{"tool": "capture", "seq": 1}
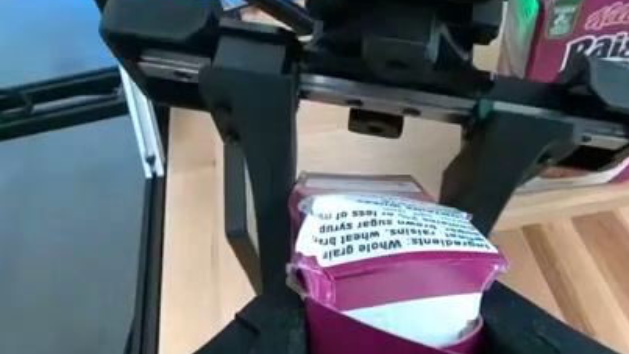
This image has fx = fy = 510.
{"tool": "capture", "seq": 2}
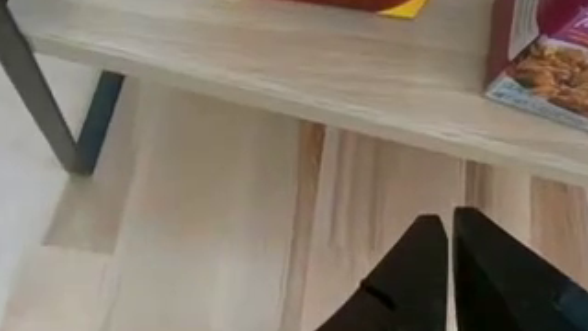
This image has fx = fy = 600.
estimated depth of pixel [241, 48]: 18.6 centimeters.
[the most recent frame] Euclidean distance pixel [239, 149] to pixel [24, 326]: 12.7 centimeters.
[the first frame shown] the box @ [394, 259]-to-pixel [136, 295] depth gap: 36.6 centimeters.
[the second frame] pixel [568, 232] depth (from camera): 35.3 centimeters.
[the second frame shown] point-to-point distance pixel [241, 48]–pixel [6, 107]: 18.4 centimeters.
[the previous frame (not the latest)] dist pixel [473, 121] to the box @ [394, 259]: 10.6 centimeters.
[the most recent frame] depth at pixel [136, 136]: 32.7 centimeters.
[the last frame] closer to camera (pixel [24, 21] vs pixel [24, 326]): Pixel [24, 21].
